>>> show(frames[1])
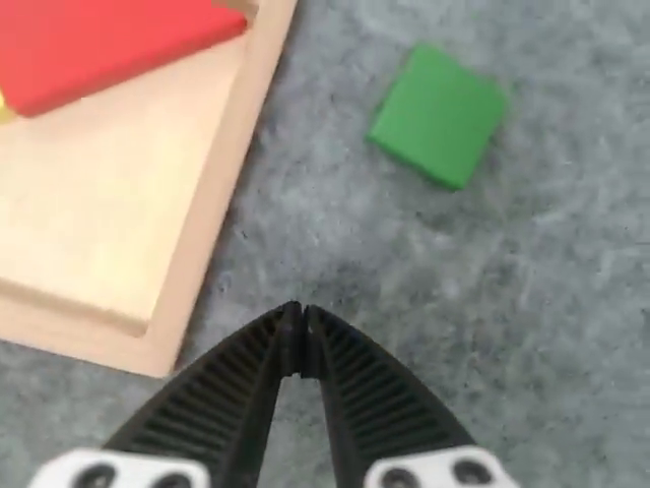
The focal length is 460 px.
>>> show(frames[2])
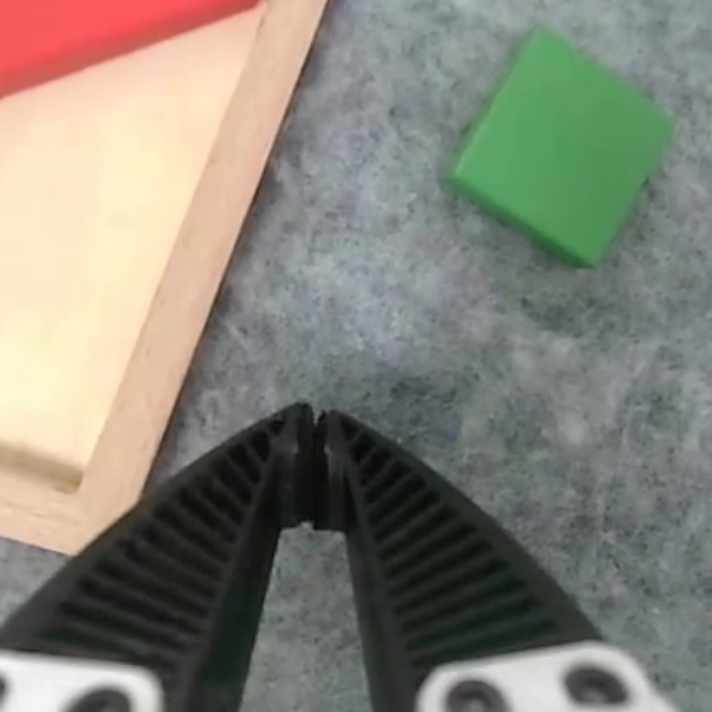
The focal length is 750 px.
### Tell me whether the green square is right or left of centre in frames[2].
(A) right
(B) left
A

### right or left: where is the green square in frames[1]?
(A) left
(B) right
B

